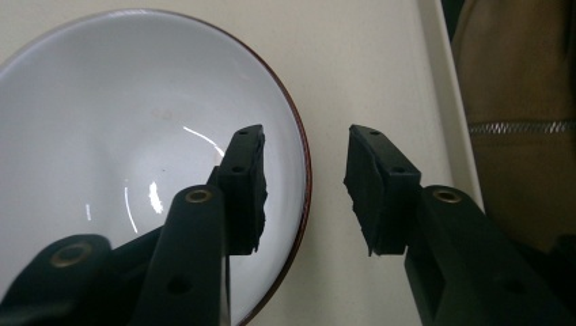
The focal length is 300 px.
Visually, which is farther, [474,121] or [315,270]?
[474,121]

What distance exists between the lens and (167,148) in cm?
15.5

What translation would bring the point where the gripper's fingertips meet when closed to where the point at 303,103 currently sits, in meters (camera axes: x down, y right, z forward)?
(-0.028, 0.004, 0.055)

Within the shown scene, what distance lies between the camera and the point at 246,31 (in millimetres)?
169

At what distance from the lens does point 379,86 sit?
0.16m

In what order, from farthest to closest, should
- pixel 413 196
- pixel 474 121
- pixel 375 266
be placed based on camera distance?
pixel 474 121, pixel 375 266, pixel 413 196

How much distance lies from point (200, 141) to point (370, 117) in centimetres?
9.1

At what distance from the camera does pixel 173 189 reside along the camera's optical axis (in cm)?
15.4

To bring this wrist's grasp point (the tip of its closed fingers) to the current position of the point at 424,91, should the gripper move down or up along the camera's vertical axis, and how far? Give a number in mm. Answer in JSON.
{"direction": "up", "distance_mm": 35}

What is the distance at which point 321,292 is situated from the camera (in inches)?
5.87

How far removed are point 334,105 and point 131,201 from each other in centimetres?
12.1

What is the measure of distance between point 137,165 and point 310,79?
10.4 centimetres

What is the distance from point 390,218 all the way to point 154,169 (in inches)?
4.92

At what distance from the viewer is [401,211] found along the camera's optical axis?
81mm

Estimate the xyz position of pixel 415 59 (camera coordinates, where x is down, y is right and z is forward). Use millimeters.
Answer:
(-58, 71, 164)

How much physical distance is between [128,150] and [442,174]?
165 mm

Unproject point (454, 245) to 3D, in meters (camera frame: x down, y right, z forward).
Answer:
(0.017, 0.034, 0.060)

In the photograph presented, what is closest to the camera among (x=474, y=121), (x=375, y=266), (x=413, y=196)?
(x=413, y=196)

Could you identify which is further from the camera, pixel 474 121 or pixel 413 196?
pixel 474 121

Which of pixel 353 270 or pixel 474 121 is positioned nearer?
pixel 353 270

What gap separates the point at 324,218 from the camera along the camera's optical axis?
0.505 feet

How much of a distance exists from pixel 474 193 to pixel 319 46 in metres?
0.11

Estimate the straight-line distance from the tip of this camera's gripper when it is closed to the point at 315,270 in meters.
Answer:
0.07

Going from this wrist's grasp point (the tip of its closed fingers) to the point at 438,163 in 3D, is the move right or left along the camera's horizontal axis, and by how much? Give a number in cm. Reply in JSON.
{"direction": "right", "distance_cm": 7.5}

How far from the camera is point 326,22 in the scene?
0.17m

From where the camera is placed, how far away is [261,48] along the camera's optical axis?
16.7 cm

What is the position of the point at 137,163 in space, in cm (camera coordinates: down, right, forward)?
(0.0, -8.0, 15.6)
